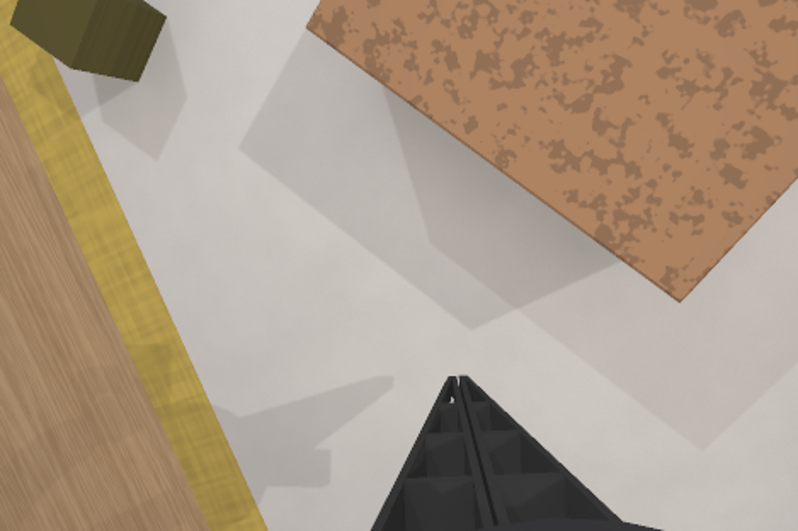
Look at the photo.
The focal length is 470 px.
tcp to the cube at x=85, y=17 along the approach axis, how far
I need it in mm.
23
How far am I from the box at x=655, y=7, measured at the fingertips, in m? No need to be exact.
0.13
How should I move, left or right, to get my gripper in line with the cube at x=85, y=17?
left
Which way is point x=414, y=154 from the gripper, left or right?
left
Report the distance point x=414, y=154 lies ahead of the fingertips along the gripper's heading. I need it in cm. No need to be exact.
3
